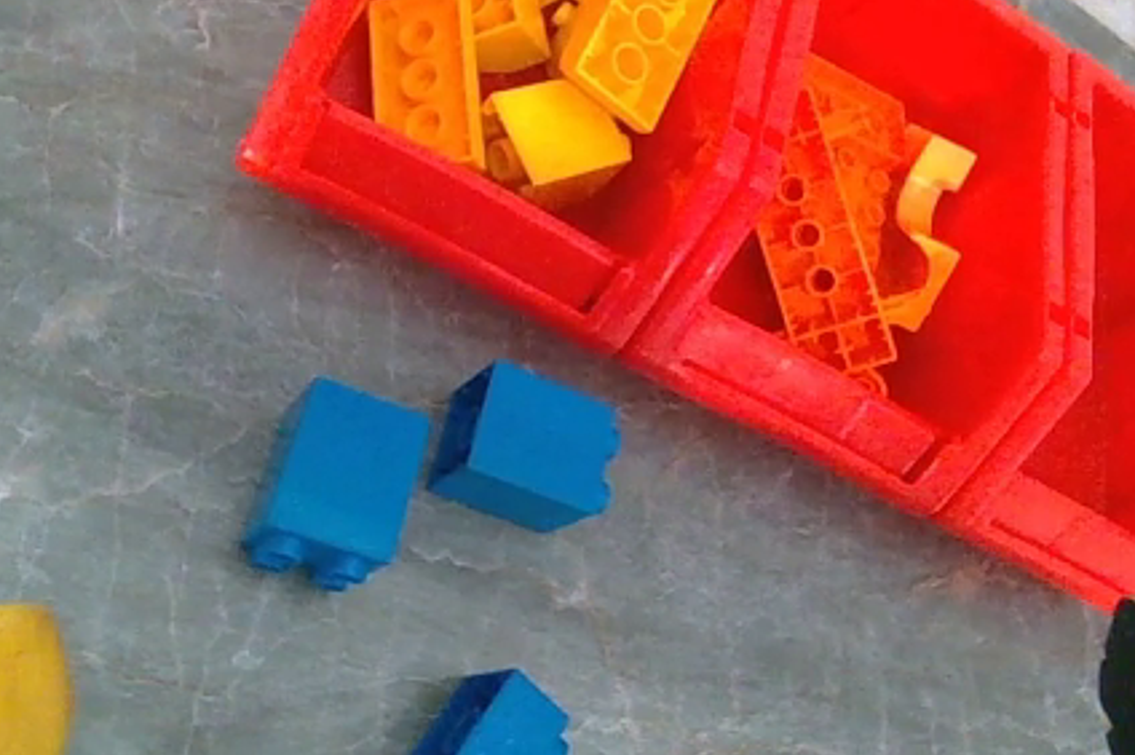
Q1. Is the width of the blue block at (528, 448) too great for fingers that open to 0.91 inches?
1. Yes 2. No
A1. 1

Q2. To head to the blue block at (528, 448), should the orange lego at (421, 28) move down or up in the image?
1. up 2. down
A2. 2

